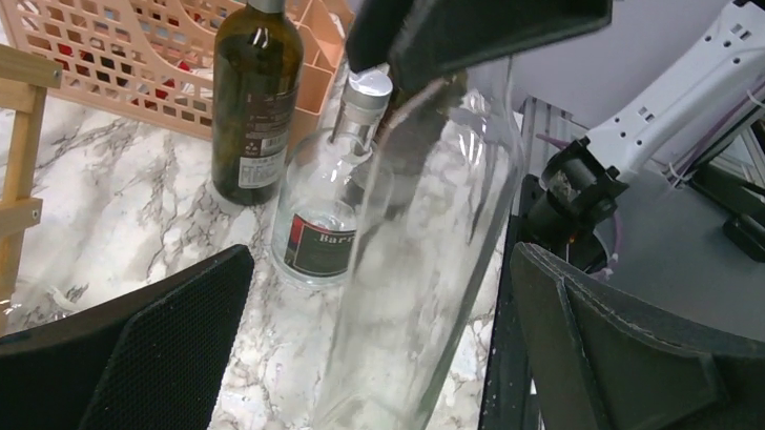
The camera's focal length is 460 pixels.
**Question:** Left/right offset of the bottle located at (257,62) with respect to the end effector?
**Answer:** Left: 10.7 cm

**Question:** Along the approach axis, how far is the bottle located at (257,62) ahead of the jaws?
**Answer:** Around 23.7 cm

